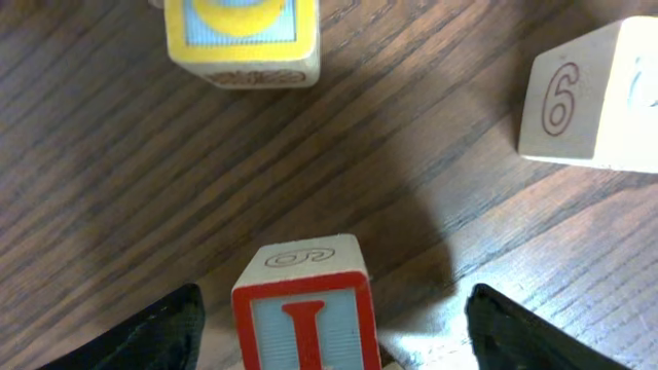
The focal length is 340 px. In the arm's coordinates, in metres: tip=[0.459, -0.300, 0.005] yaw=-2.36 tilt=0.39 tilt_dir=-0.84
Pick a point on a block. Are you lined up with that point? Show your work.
Block: at (302, 301)
Going straight down, the gripper lands at: (328, 303)
Error right in the picture ~ -0.006 m
Error up in the picture ~ 0.011 m
Picture right, in the arm's axes = (cos(yaw), sin(yaw)) = (cos(-2.36), sin(-2.36)) = (-0.710, -0.704)
Picture up, in the arm's axes = (-sin(yaw), cos(yaw)) = (0.704, -0.710)
Move = error right * picture right + error up * picture up = -0.006 * (-0.710, -0.704) + 0.011 * (0.704, -0.710) = (0.012, -0.004) m
Target = tip + move = (0.459, -0.300) + (0.012, -0.004) = (0.471, -0.304) m
Distance to move = sqrt(0.012**2 + (-0.004)**2) = 0.013 m
Lined up (within 0.02 m)? 0.013 < 0.02, so yes
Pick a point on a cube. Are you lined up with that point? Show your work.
Cube: at (243, 41)
Going straight down, the gripper lands at: (328, 303)
Error right in the picture ~ -0.017 m
Error up in the picture ~ 0.064 m
Picture right, in the arm's axes = (cos(yaw), sin(yaw)) = (cos(-2.36), sin(-2.36)) = (-0.710, -0.704)
Picture up, in the arm's axes = (-sin(yaw), cos(yaw)) = (0.704, -0.710)
Move = error right * picture right + error up * picture up = -0.017 * (-0.710, -0.704) + 0.064 * (0.704, -0.710) = (0.057, -0.033) m
Target = tip + move = (0.459, -0.300) + (0.057, -0.033) = (0.516, -0.333) m
Distance to move = sqrt(0.057**2 + (-0.033)**2) = 0.066 m
Lined up (within 0.02 m)? 0.066 >= 0.02, so no
